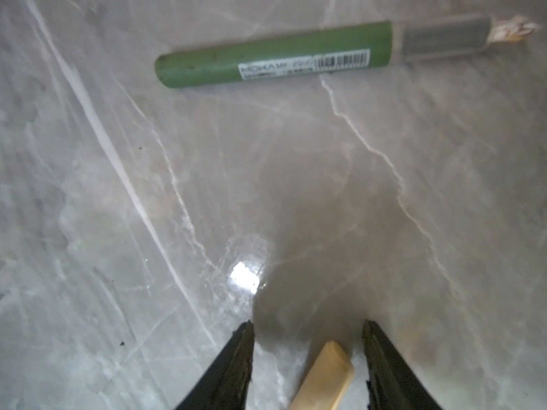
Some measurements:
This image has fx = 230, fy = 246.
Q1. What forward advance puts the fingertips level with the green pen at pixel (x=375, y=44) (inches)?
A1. 0.9 inches.

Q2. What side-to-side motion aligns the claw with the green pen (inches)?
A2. Right 0.8 inches.

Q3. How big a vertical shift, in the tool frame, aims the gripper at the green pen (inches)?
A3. Up 3.8 inches.

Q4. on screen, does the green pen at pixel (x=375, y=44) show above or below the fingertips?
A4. Above.

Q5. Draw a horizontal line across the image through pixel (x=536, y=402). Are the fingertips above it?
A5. Yes.

